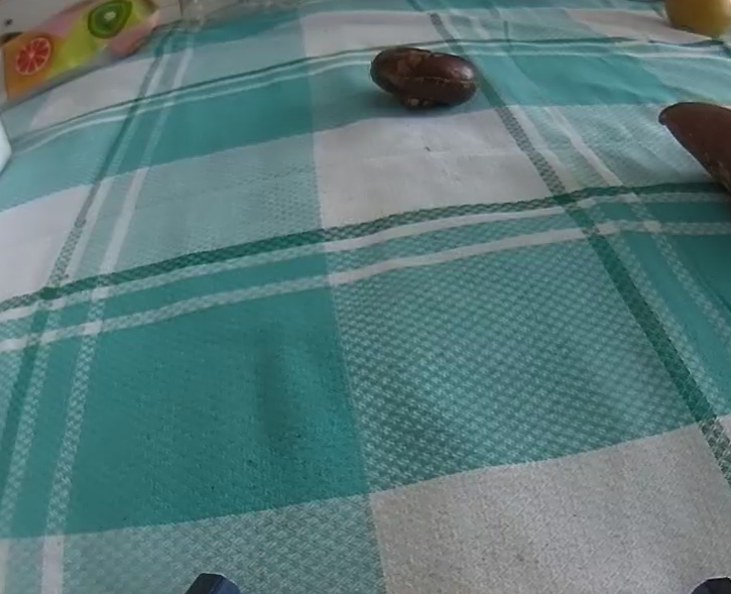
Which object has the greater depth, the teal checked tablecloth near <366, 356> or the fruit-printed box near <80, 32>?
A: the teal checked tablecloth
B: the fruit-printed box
B: the fruit-printed box
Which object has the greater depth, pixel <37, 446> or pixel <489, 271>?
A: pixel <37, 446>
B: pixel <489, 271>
B: pixel <489, 271>
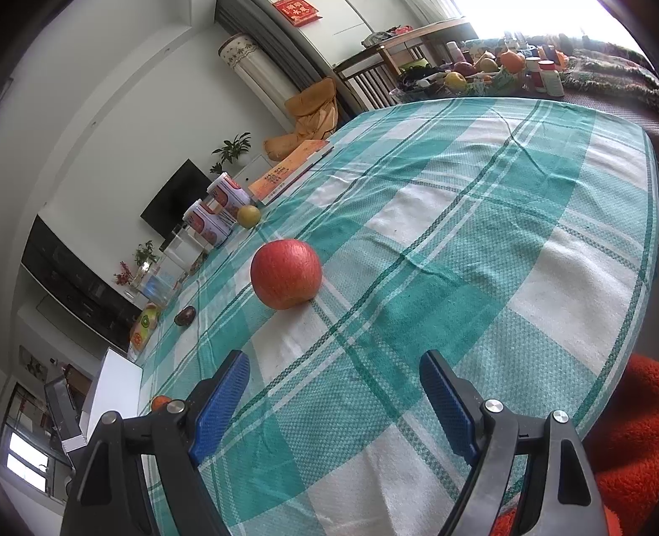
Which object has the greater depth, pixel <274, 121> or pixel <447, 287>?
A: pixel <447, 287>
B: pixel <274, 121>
B: pixel <274, 121>
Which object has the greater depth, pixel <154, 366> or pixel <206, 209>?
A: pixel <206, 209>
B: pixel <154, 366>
A: pixel <206, 209>
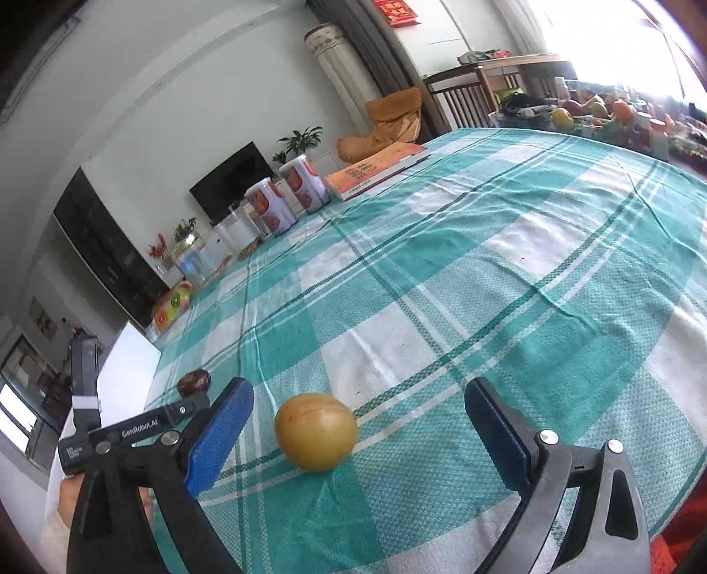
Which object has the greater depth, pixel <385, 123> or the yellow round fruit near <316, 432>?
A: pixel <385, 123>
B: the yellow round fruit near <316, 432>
A: pixel <385, 123>
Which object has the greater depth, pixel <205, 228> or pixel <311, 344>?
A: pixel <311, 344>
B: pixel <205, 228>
B: pixel <205, 228>
